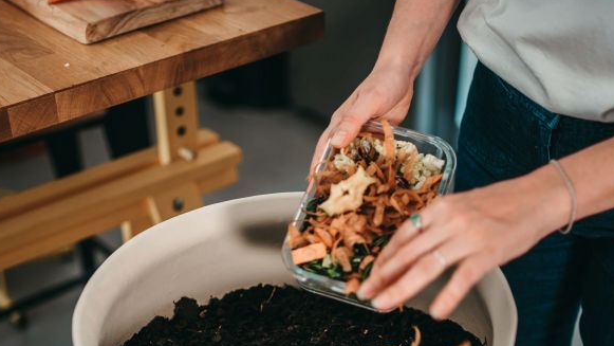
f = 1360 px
Q: is the clear plastic container at [311, 195] closer than 7.7 feet to the camera
[1] No
[2] Yes
A: [2] Yes
Q: Along the viewing direction, how far away is the silver bracelet?
[1] 7.4 feet
[2] 14.4 feet
[3] 3.7 feet
A: [3] 3.7 feet
Q: please estimate depth for the surface at [82, 17]
[1] 5.1 feet
[2] 8.8 feet
A: [1] 5.1 feet
